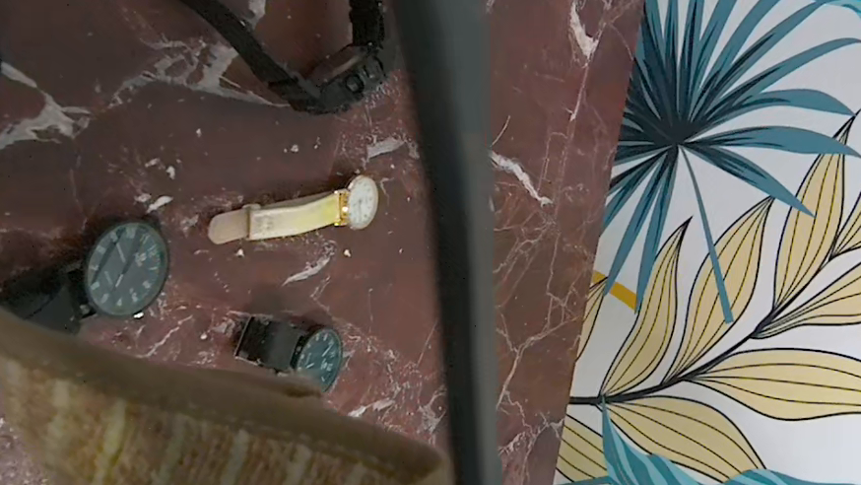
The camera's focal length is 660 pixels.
Which is farther from the spot the photo was taken from, the dial at pixel (x=128, y=258) or the watch at pixel (x=286, y=345)?
Options: the dial | the watch
the watch
width of the dial at pixel (x=128, y=258)?
Options: 1.9 centimetres | 3.4 centimetres
3.4 centimetres
